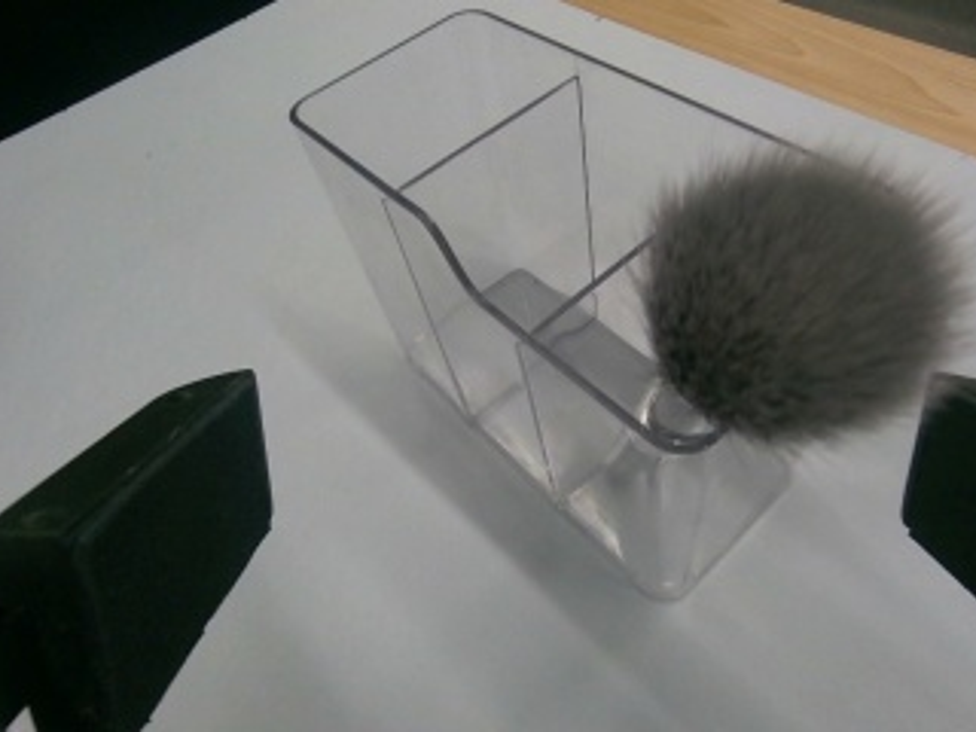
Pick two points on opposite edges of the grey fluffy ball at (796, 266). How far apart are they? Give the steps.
Actual size: about 2.6 cm
Edge pixels: (774, 157), (832, 435)
Apparent size = sqrt((832 - 774)^2 + (435 - 157)^2) = 284 px
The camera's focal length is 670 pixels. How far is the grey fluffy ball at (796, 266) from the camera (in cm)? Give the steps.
Depth = focal length * actual size / apparent size = 670 * 2.6 / 284 = 6.1 cm
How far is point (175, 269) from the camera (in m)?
0.290
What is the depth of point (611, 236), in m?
0.195
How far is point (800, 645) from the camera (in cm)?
16.8
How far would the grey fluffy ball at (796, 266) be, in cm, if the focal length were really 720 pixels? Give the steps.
Depth = focal length * actual size / apparent size = 720 * 2.6 / 284 = 6.6 cm
